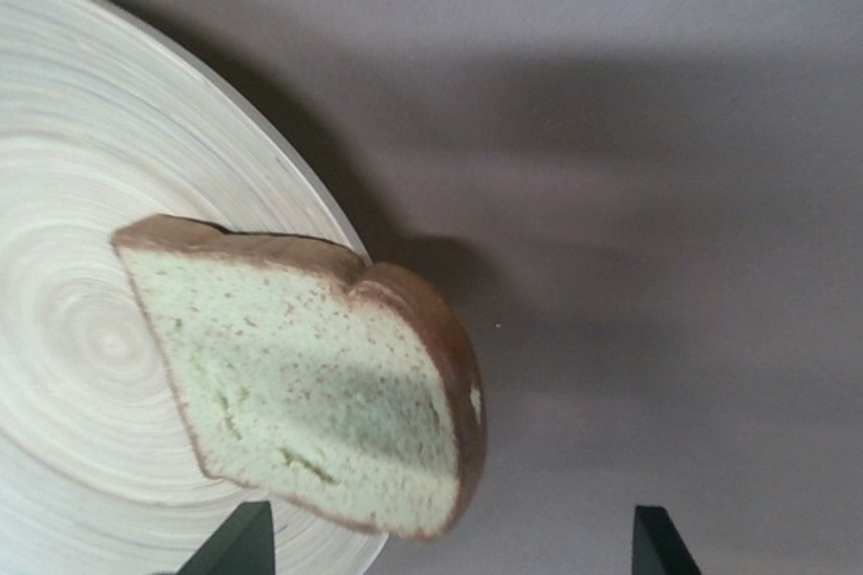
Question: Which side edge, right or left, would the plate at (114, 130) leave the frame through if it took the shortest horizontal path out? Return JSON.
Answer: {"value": "left"}

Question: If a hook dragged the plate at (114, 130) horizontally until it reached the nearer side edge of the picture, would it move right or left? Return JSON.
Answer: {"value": "left"}

